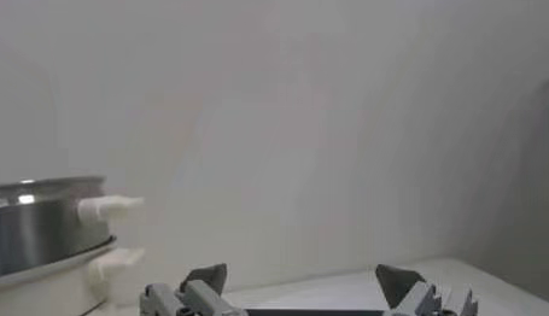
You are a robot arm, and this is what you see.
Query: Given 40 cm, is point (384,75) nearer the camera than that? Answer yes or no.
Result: No.
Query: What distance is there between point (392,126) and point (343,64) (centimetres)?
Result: 14
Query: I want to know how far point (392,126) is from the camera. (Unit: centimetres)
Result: 71
